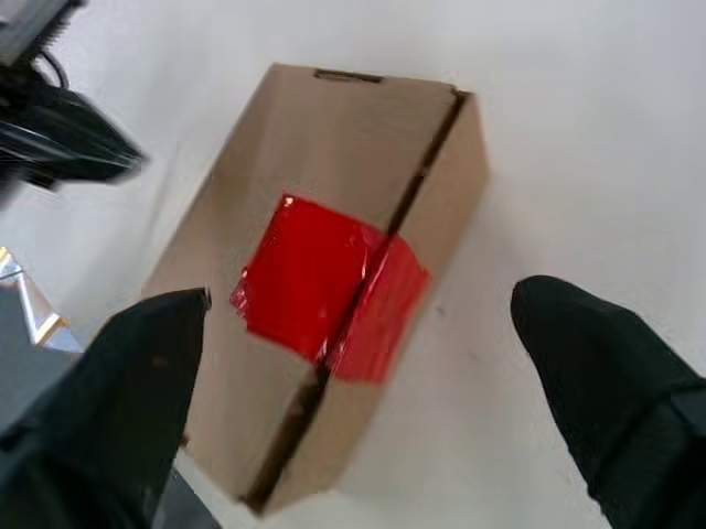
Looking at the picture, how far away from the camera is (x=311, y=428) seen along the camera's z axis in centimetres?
13.2

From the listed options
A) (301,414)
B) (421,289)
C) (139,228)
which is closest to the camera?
(301,414)

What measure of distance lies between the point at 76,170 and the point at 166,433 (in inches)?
4.86

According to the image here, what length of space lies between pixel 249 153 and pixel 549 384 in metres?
0.141

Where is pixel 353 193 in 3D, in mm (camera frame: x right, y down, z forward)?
(2, -23, 146)

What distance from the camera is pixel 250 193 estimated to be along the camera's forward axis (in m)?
0.168

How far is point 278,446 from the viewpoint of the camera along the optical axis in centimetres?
12.7

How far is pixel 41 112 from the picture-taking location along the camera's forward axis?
14.6 centimetres

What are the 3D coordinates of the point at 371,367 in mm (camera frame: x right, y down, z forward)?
(9, 38, 154)

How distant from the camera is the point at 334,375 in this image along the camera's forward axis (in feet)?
0.434

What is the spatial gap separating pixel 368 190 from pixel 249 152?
0.062 metres

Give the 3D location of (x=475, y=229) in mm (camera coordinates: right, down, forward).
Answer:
(56, -13, 188)

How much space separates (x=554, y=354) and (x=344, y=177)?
9.1 cm

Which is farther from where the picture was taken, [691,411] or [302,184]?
[302,184]

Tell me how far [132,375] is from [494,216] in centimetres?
15.9

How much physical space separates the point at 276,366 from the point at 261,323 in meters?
0.016

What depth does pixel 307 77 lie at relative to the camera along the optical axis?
180 mm

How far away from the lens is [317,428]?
0.135 metres

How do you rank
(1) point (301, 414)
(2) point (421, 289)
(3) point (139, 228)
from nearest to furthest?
(1) point (301, 414) < (2) point (421, 289) < (3) point (139, 228)

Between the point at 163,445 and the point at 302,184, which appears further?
the point at 302,184

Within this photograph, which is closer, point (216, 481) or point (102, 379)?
point (102, 379)

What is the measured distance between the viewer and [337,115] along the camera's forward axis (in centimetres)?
16.3

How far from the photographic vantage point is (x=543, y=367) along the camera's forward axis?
8.7 cm
